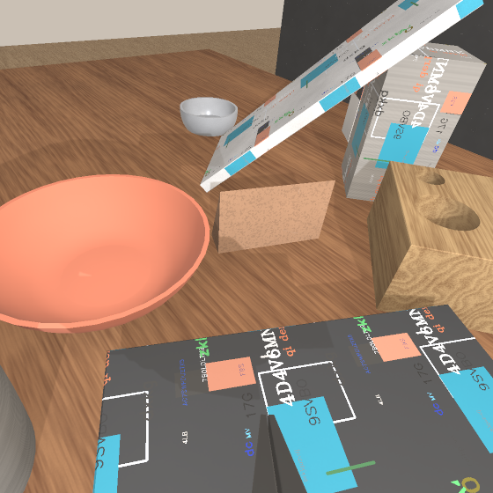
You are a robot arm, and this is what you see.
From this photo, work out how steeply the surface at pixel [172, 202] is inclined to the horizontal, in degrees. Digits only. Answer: 61
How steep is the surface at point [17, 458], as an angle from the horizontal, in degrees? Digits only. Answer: 85
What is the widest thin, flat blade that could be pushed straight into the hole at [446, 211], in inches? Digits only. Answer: 1.6
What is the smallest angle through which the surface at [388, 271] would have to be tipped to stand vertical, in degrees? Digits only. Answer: 0
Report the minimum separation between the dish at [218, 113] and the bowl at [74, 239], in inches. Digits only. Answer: 6.8
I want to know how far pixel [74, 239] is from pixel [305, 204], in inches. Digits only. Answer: 7.0
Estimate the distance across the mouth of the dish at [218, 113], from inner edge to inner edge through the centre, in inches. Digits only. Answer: 2.7
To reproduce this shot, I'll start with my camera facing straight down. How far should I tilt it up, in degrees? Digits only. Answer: 48
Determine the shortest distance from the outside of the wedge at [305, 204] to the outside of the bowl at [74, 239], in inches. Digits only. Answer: 0.4
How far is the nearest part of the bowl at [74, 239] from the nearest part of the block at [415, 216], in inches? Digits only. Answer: 4.7
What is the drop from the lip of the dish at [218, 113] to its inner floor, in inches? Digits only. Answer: 0.8
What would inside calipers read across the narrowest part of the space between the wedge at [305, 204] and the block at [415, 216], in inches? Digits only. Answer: 1.7
